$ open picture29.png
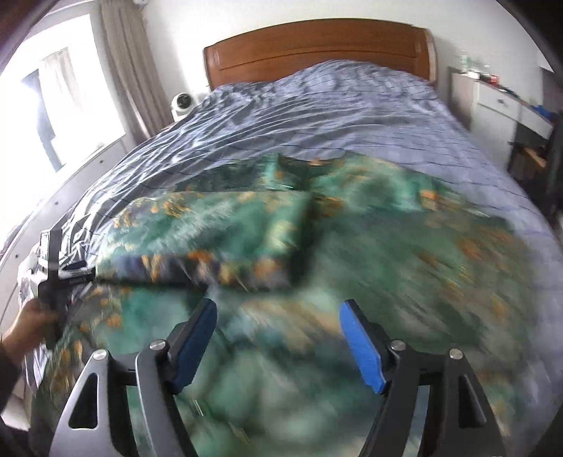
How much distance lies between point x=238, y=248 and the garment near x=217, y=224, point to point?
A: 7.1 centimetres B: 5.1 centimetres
B
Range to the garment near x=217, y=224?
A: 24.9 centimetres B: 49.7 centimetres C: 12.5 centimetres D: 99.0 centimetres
A
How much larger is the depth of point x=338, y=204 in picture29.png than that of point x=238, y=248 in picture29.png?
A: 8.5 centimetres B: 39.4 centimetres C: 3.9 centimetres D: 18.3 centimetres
C
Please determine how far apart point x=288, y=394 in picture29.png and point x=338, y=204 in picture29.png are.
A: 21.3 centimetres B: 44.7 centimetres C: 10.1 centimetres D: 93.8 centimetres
A
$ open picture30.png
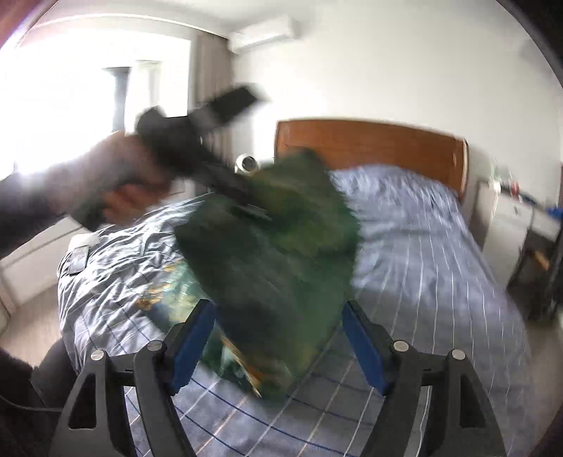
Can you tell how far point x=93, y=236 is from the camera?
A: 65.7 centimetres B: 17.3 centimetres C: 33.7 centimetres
A
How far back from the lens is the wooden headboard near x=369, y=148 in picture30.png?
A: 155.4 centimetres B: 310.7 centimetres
A
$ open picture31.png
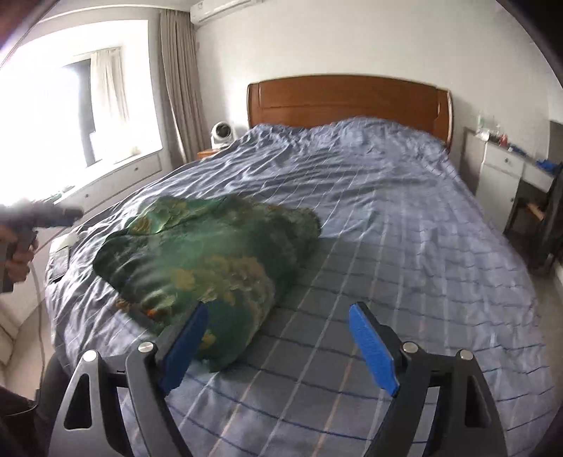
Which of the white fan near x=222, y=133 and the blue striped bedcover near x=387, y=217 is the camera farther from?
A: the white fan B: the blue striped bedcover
A
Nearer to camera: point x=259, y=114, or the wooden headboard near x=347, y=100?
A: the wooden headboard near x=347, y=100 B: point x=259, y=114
A
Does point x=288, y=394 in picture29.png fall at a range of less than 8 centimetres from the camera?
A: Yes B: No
B
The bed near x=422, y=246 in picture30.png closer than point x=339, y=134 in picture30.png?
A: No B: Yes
B
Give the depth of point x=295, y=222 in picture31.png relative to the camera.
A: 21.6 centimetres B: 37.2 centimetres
B
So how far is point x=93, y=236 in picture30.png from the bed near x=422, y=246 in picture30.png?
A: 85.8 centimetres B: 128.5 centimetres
B
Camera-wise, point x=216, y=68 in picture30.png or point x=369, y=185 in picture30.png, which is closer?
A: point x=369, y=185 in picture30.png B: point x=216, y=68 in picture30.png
A
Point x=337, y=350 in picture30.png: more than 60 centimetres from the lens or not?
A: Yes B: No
B
